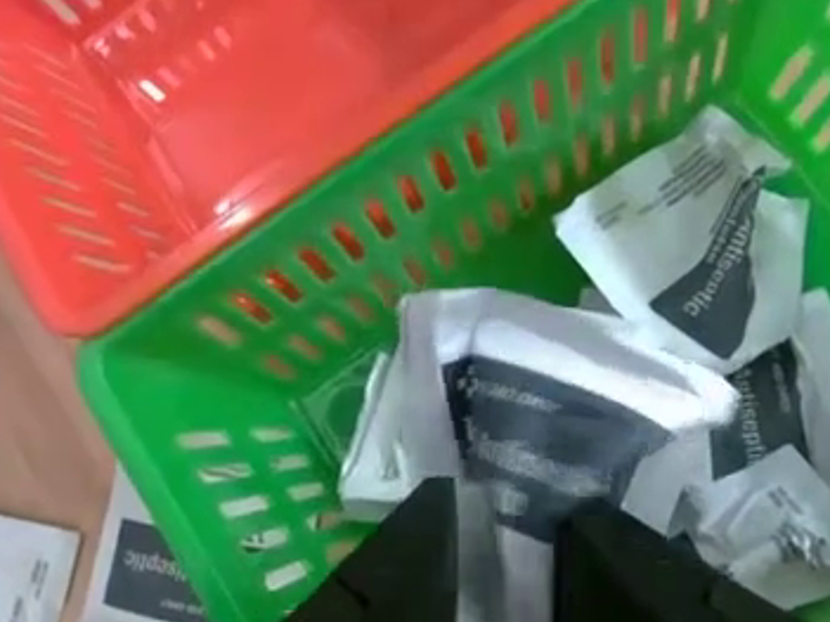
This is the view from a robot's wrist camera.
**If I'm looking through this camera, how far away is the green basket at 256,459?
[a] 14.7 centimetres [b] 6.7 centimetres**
a

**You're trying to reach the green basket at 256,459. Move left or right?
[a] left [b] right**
a

